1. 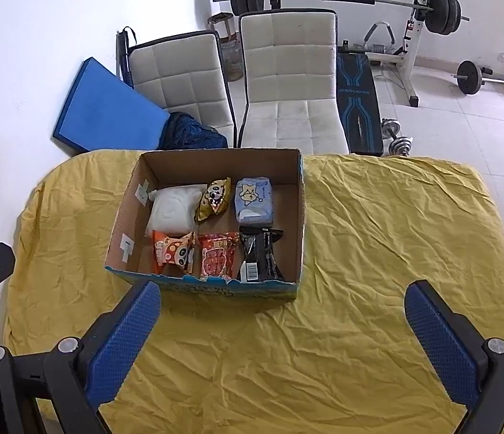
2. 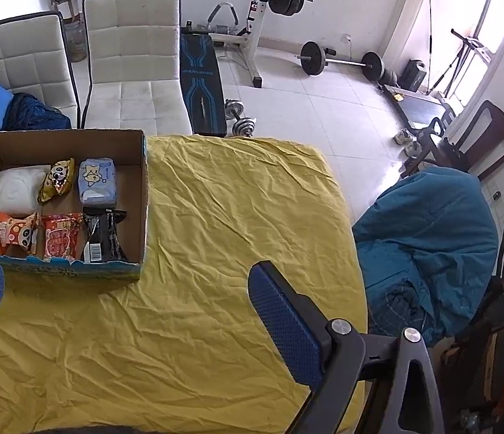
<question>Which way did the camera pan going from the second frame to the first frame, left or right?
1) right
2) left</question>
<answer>2)</answer>
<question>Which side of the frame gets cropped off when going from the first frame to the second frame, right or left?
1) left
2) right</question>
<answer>1)</answer>
